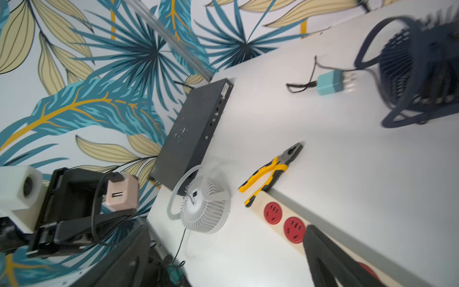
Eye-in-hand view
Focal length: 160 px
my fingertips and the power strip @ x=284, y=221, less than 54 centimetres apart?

yes

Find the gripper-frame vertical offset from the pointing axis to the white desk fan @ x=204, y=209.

21.4 centimetres down

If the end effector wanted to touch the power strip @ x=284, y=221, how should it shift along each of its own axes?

10.1 centimetres right; 15.5 centimetres down; 13.1 centimetres forward

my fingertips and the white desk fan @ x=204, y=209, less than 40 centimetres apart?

yes

